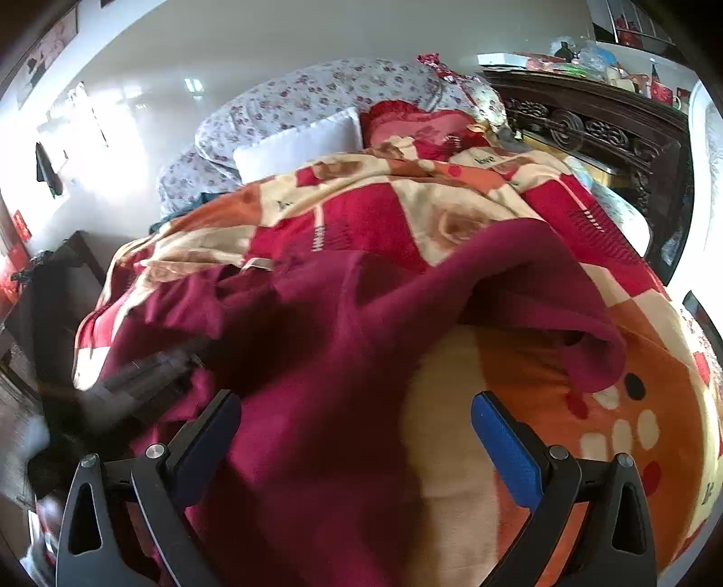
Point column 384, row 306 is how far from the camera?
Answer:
Maybe 20.5 cm.
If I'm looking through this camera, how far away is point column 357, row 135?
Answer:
It's about 70.6 cm away.
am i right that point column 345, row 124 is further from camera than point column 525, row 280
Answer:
yes
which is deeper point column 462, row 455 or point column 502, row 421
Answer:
Point column 462, row 455 is deeper.
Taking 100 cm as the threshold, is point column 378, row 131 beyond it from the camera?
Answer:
no
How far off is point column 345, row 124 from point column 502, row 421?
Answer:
Just about 84.7 cm.
